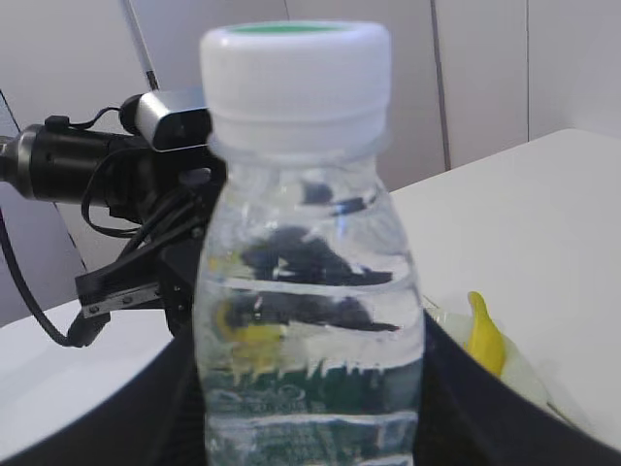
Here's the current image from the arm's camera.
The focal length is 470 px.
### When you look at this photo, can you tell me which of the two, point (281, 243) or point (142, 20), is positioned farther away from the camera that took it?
Point (142, 20), I'd say.

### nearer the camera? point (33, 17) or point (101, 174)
Point (101, 174), I think.

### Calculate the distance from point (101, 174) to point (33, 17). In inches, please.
I get 37.1 in.

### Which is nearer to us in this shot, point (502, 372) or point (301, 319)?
Point (301, 319) is nearer the lens.

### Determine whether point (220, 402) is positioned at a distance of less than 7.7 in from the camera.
yes

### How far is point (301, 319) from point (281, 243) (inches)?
Estimated: 0.6 in.

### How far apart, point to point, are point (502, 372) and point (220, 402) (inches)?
They're about 17.6 in apart.

